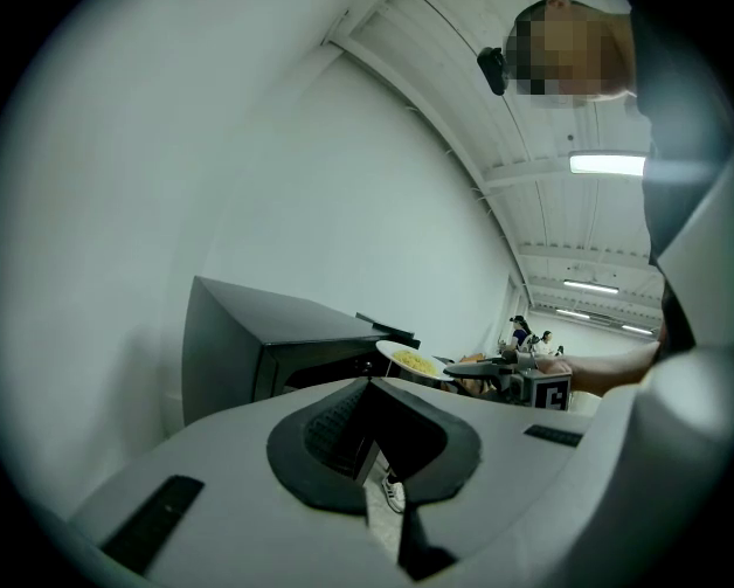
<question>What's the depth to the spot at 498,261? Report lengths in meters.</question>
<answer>2.307</answer>
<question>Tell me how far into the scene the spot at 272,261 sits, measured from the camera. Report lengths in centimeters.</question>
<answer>73.9</answer>
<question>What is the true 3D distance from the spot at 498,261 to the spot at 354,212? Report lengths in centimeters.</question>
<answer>248.8</answer>
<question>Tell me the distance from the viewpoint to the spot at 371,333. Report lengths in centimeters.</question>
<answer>32.5</answer>
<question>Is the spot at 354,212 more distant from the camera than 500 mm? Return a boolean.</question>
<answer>true</answer>
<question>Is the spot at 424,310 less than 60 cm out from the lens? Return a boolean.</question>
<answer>false</answer>
